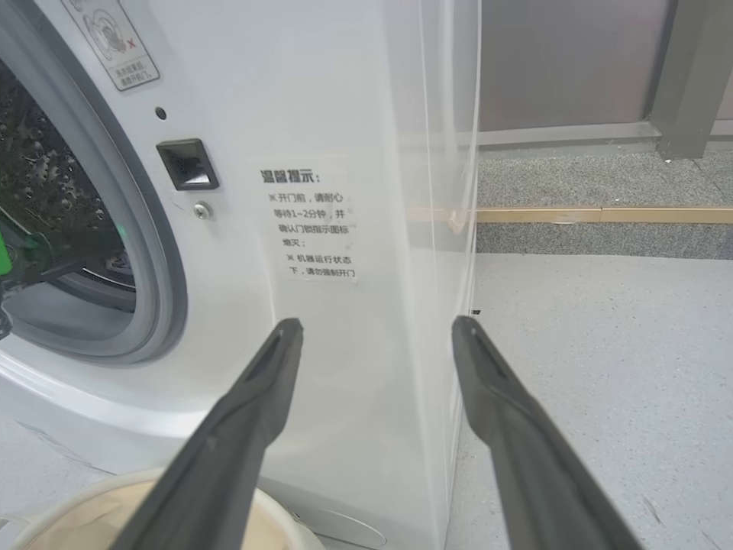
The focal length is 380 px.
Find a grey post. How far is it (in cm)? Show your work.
Position in the image: (700, 76)
Edge pixels: (661, 67), (727, 84)
Size in pixels = sqrt((727 - 661)**2 + (84 - 67)**2) = 68 px
Real size ~ 14.4 cm
Depth = focal length * real size / size in pixels = 380 * 14.4 / 68 = 80.5 cm
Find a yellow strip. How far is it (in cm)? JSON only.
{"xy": [654, 215], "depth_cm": 75.0}
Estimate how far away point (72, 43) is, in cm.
14.5
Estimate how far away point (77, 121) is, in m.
0.164
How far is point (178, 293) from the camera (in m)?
0.231
